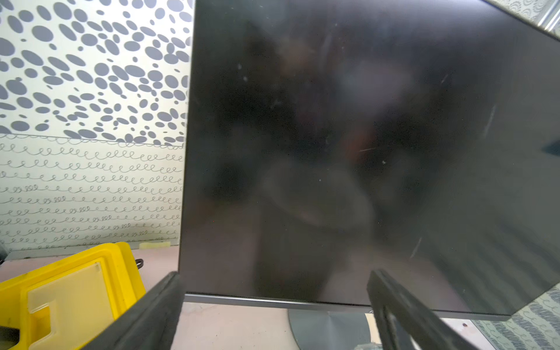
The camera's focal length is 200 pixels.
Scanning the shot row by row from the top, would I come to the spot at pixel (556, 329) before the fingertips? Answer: No.
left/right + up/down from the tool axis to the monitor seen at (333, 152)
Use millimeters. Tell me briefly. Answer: That's 51 millimetres right and 22 millimetres up.
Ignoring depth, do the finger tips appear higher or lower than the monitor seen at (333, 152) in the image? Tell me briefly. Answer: In the image, the finger tips appear lower than the monitor seen at (333, 152).
